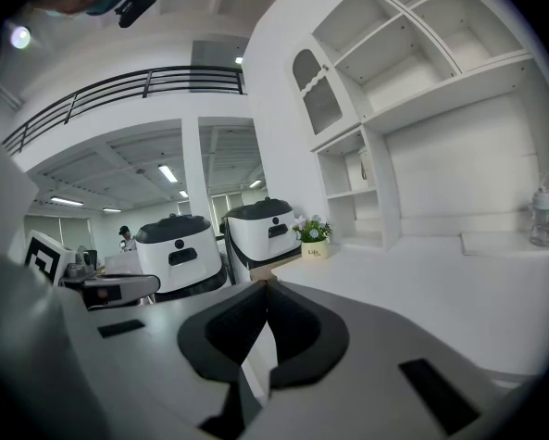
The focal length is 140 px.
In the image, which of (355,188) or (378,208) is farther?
(355,188)

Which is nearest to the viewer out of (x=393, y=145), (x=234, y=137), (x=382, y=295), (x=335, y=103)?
(x=382, y=295)

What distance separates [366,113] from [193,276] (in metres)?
1.223

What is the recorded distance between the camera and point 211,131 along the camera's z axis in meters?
1.834

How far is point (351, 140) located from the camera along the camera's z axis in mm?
531

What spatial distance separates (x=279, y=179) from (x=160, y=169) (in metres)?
2.518

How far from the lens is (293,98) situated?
3.158ft

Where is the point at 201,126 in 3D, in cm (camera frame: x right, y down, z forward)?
(-102.5, -131.6, 159.2)

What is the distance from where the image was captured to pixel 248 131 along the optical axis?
2435 millimetres

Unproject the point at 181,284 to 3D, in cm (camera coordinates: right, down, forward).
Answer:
(-53.3, 38.2, 68.1)

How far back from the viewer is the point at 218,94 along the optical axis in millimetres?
1485

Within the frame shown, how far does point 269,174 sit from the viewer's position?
1.648 meters

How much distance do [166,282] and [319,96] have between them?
1.254 m

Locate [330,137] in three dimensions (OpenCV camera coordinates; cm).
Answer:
(25.0, -36.4, 54.4)

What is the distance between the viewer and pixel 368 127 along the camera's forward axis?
1.439 feet

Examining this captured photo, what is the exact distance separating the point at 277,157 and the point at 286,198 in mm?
454

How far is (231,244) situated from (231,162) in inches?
134.78

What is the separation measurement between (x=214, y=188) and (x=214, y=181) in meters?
0.219

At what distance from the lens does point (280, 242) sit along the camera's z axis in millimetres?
1010

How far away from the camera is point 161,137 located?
1.750 metres

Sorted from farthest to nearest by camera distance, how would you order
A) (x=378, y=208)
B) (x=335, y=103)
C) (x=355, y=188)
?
1. (x=355, y=188)
2. (x=378, y=208)
3. (x=335, y=103)

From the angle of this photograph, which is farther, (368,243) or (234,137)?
(234,137)

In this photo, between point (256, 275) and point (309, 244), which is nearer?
point (309, 244)
